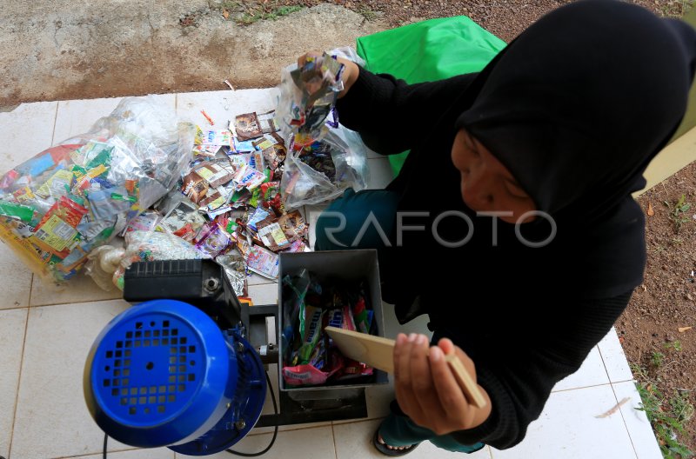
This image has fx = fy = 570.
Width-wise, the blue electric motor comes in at 21.6 cm.
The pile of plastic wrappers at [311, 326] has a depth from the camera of 95.4 cm.
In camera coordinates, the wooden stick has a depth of 67.8 cm.
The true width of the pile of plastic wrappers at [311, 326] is 15.0 cm.
